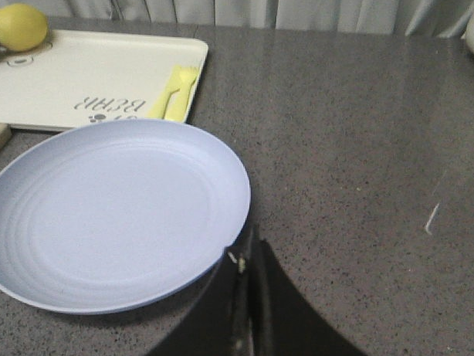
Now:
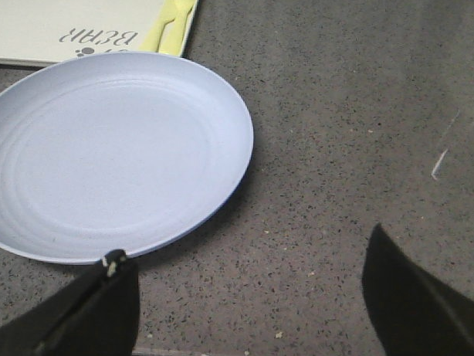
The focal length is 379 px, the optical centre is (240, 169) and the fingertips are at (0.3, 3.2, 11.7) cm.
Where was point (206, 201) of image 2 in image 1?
[206, 255]
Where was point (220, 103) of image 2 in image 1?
[220, 163]
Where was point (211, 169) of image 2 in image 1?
[211, 224]
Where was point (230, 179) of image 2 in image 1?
[229, 233]
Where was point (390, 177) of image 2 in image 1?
[378, 231]
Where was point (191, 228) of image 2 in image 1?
[192, 280]
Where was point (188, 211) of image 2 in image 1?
[189, 263]
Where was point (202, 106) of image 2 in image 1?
[203, 167]
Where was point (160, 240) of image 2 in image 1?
[161, 292]
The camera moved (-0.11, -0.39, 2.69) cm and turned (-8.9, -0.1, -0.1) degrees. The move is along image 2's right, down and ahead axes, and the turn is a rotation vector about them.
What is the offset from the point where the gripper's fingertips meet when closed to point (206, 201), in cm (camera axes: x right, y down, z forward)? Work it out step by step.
Match in image 1: (206, 255)
Lens distortion: small
Corrected for the turn = (206, 255) rotated by (8.9, 0.1, 0.1) degrees = (207, 195)
Shift in y = 195 - 201 = -6 px, too small to triangulate
Depth ≈ 28.5 cm
Right of the camera = (x - centre x) · depth / focal length = (206 - 240) · 28.5 / 379 = -2.6 cm
Down from the camera = (y - centre y) · depth / focal length = (201 - 169) · 28.5 / 379 = 2.4 cm
From the fingertips = (right, down, depth) - fingertips = (-2.6, 2.4, 28.5) - (0.3, 3.2, 11.7) = (-2.9, -0.8, 16.8) cm
Between the fingers? no
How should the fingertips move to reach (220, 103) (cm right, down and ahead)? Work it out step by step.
Match in image 1: (220, 163)
Lens distortion: small
Corrected for the turn = (220, 163) rotated by (8.9, 0.1, 0.1) degrees = (220, 103)
Shift in x = 220 - 220 = 0 px, too small to triangulate
Depth ≈ 34.4 cm
Right of the camera = (x - centre x) · depth / focal length = (220 - 240) · 34.4 / 379 = -1.8 cm
Down from the camera = (y - centre y) · depth / focal length = (103 - 169) · 34.4 / 379 = -6.0 cm
From the fingertips = (right, down, depth) - fingertips = (-1.8, -6.0, 34.4) - (0.3, 3.2, 11.7) = (-2.1, -9.2, 22.7) cm
Between the fingers? no
